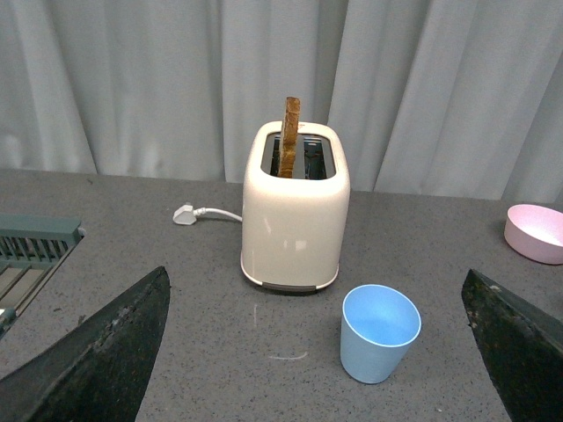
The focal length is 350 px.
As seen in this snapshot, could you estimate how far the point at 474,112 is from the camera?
623 mm

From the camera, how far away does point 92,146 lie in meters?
0.72

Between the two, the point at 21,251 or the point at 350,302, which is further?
the point at 21,251

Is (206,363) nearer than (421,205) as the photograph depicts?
Yes

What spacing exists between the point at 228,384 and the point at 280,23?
0.53 m

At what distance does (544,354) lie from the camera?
0.07 metres

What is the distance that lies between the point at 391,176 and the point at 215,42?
0.41 meters

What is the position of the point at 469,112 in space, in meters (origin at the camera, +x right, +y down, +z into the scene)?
(0.337, -0.187, 0.623)

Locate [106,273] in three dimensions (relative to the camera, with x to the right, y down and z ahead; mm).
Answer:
(-245, 81, 490)

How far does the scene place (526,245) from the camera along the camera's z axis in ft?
1.83

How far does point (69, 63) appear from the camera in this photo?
62.4 cm

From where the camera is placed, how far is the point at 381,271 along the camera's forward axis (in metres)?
0.52

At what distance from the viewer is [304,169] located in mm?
435

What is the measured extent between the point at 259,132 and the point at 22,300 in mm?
395

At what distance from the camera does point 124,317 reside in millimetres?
76

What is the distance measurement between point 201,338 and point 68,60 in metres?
0.55

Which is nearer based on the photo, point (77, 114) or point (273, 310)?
point (273, 310)
